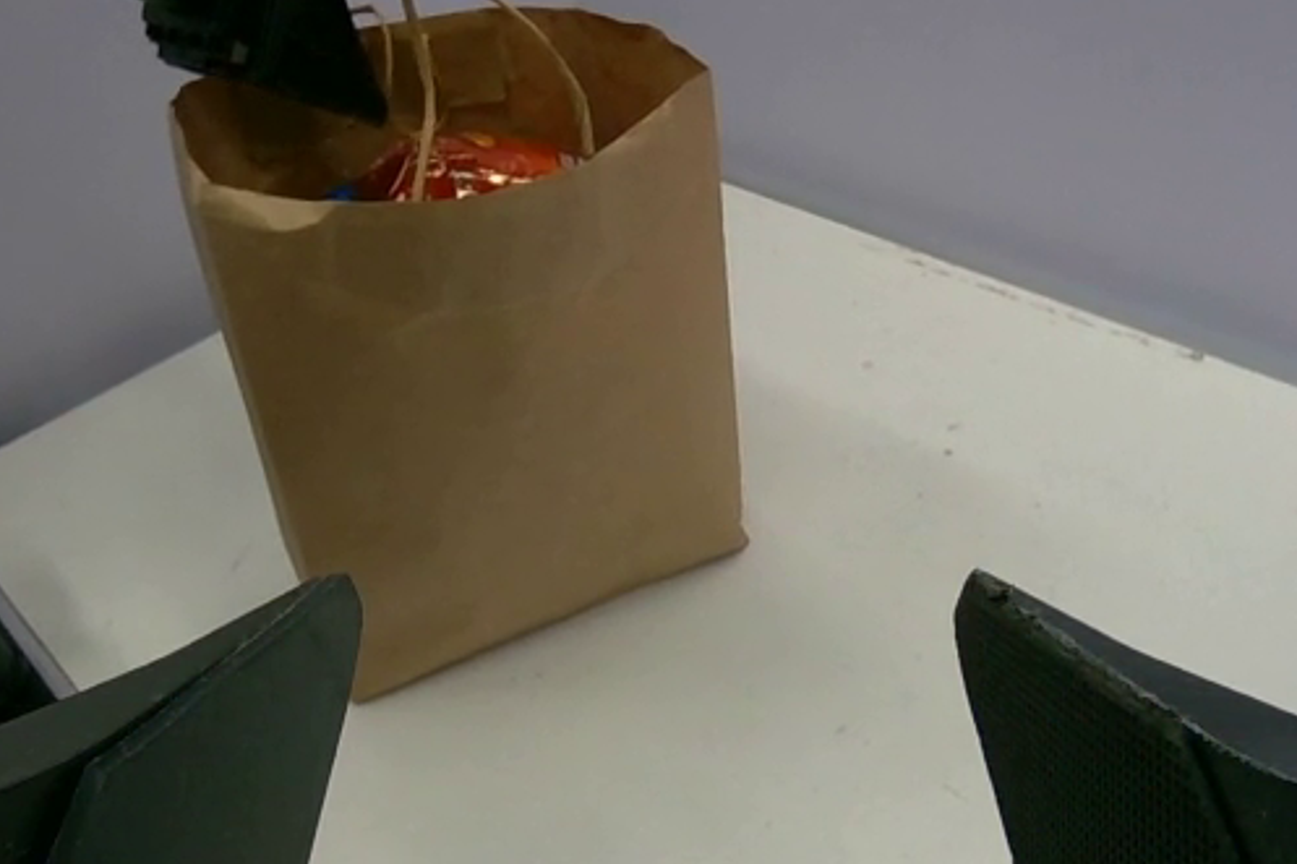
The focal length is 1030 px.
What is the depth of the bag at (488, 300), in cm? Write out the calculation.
Actual size ≈ 23.2 cm
Endpoints: (237, 376), (724, 230)
Size in pixels = √((724 − 237)² + (376 − 230)²) = 508 px
Depth = focal length × actual size / size in pixels = 1030 × 23.2 / 508 = 47.0 cm
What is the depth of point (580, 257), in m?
0.44
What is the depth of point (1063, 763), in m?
0.11
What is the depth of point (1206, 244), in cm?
75.2
